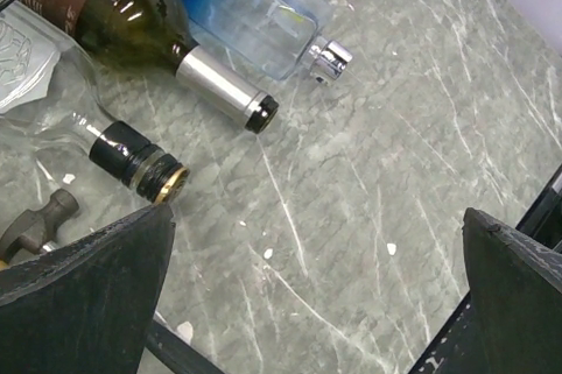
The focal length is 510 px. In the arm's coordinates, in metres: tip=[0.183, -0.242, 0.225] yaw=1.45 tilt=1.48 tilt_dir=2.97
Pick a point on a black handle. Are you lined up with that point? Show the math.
Black handle: at (182, 359)
Spot straight below the gripper: (179, 353)
Gap right in the image ≈ 0.003 m
Gap up in the image ≈ -0.003 m
Image right, in the arm's axes = (cos(yaw), sin(yaw)) = (cos(1.45), sin(1.45)) = (0.121, 0.993)
Image up, in the arm's axes = (-sin(yaw), cos(yaw)) = (-0.993, 0.121)
Move = gap right × image right + gap up × image up = 0.003 × (0.121, 0.993) + (-0.003) × (-0.993, 0.121) = (0.003, 0.003) m
Goal = tip + move = (0.183, -0.242) + (0.003, 0.003) = (0.186, -0.239) m
Length of the move = √(0.003² + 0.003²) = 0.004 m
Lined up (within 0.02 m)? 0.004 < 0.02, so yes
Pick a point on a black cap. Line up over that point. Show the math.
Black cap: at (264, 114)
Spot straight below the gripper: (179, 353)
Gap right in the image ≈ 0.020 m
Gap up in the image ≈ 0.144 m
Image right, in the arm's axes = (cos(yaw), sin(yaw)) = (cos(1.45), sin(1.45)) = (0.121, 0.993)
Image up, in the arm's axes = (-sin(yaw), cos(yaw)) = (-0.993, 0.121)
Move = gap right × image right + gap up × image up = 0.020 × (0.121, 0.993) + 0.144 × (-0.993, 0.121) = (-0.141, 0.037) m
Goal = tip + move = (0.183, -0.242) + (-0.141, 0.037) = (0.042, -0.205) m
Length of the move = √((-0.141)² + 0.037²) = 0.146 m
Lined up already (within 0.02 m)? 0.146 ≥ 0.02, so no
